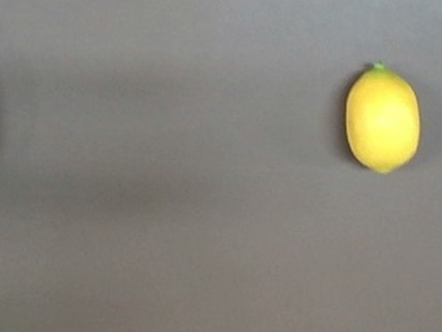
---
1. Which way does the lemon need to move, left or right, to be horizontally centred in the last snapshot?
Left
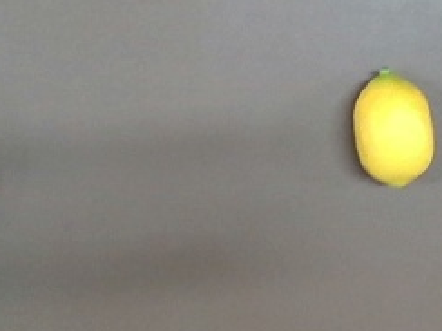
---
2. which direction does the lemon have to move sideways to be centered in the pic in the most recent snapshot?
Left
